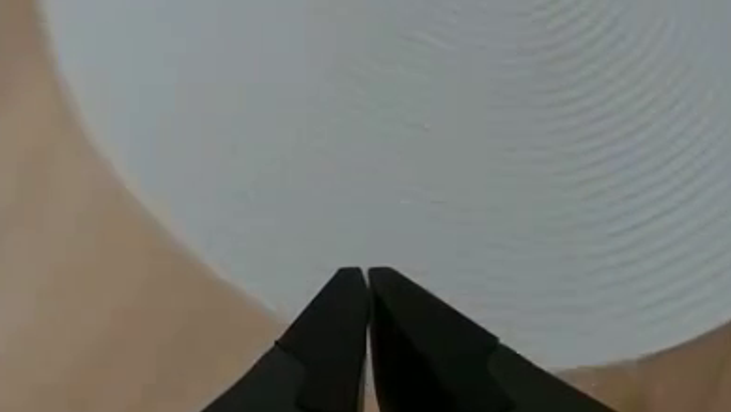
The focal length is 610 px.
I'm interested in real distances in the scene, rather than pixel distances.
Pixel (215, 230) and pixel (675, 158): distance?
17.7 centimetres
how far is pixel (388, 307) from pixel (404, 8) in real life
17.7 centimetres
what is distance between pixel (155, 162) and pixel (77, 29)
6.2 centimetres
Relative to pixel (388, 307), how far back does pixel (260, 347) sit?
12.7 centimetres
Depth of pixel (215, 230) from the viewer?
21.8 centimetres
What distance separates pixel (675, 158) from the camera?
24.4 centimetres
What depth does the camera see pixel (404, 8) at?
23.8 centimetres
